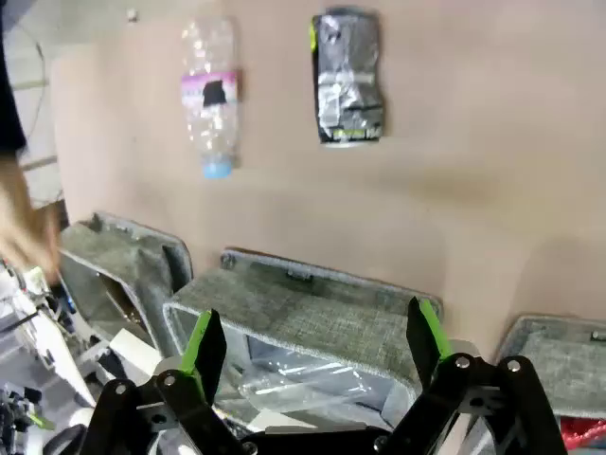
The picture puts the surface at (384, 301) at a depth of 28.6 cm.
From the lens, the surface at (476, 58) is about 19.0 cm away.
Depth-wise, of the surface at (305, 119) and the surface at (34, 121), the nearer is the surface at (305, 119).
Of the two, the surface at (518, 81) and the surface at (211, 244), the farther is the surface at (211, 244).
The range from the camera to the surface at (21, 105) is 122.8 cm.
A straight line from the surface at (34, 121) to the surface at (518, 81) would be 170.6 cm long.
